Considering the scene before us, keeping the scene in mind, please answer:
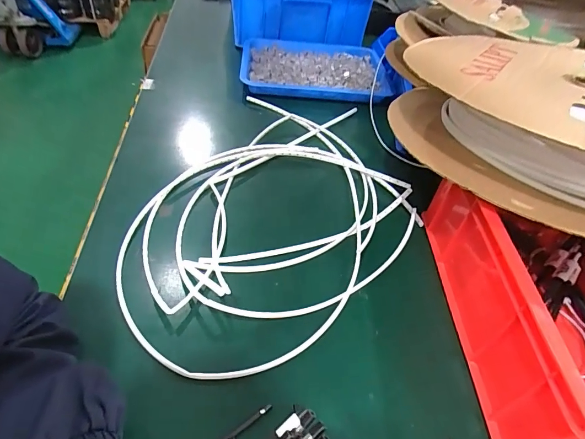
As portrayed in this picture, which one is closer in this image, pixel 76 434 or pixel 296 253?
pixel 76 434

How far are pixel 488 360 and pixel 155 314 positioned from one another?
34.6 cm

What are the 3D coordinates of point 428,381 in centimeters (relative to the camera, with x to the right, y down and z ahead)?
(14.3, 17.2, 39.8)

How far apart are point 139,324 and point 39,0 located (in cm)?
264.0

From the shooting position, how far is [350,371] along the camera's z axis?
0.382 m

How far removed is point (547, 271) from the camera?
0.466m

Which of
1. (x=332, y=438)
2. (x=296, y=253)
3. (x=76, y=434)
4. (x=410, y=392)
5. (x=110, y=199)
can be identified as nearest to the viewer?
(x=76, y=434)

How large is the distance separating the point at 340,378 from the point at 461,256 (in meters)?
0.213

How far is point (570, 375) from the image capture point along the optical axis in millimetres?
279

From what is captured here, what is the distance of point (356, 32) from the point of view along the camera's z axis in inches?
36.91

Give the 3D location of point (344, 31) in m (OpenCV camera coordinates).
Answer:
(0.134, -0.491, 0.962)

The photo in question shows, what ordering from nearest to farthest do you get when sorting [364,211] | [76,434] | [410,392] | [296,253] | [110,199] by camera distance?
[76,434]
[410,392]
[296,253]
[364,211]
[110,199]

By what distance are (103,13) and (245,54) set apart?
202.5 cm

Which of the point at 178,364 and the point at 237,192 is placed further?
the point at 237,192

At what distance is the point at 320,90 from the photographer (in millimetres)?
767

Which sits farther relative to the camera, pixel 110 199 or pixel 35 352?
pixel 110 199

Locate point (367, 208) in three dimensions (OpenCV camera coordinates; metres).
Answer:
(0.110, -0.016, 0.549)

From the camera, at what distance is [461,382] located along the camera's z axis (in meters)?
0.401

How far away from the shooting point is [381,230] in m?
0.529

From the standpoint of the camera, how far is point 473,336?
404 mm

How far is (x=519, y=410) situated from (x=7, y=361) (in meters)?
0.418

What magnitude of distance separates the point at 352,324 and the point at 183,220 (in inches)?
10.13

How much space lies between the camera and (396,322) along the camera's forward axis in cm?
44.0
